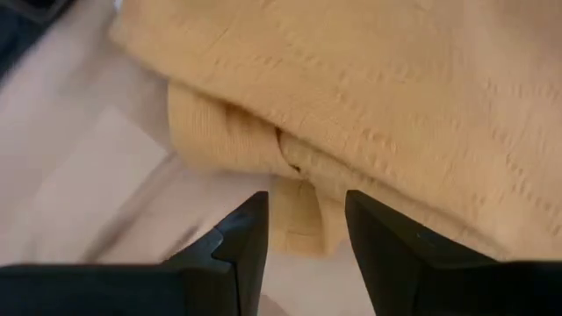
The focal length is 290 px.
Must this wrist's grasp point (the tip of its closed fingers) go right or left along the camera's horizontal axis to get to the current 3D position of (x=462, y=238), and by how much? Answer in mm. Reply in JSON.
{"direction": "right", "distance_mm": 100}

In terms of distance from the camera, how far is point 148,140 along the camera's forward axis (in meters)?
0.17

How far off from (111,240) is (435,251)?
17.9cm

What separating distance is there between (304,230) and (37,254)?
6.42 inches

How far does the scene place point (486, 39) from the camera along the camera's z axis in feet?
0.54

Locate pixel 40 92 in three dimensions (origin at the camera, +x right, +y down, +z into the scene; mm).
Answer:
(-141, -39, 166)

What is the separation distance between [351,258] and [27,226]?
19.9 centimetres

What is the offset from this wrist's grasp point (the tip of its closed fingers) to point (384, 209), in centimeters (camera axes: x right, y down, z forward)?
(2.1, -0.3, -2.3)

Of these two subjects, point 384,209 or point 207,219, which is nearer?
point 384,209

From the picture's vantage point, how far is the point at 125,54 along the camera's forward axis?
0.17m

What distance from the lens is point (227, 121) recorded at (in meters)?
0.14

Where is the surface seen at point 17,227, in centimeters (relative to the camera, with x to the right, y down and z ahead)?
(-15.9, 4.2, 17.0)

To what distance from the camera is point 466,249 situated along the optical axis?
63 mm

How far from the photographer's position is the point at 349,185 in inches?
6.05

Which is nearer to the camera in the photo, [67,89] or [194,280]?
[194,280]

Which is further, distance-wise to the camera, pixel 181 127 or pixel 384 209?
pixel 181 127

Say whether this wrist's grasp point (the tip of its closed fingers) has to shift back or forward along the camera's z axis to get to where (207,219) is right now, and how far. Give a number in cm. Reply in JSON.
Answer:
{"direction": "forward", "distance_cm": 6.4}

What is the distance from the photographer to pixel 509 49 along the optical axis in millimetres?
168

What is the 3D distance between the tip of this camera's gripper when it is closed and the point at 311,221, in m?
0.06

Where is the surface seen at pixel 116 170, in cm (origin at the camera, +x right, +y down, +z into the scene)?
(-9.8, 0.7, 17.0)

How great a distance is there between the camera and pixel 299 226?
166mm

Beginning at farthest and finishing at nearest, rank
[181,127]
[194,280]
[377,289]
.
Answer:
[181,127] → [377,289] → [194,280]

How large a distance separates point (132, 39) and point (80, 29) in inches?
1.93

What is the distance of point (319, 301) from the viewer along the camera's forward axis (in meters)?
0.18

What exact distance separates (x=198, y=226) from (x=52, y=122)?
0.10 meters

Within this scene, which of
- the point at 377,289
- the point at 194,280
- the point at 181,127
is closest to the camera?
the point at 194,280
